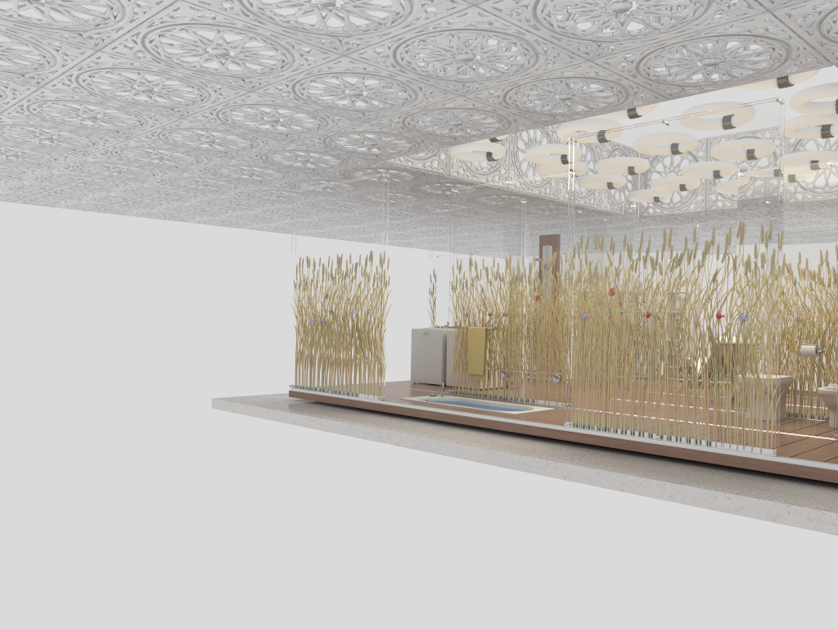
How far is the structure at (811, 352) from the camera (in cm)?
733.3
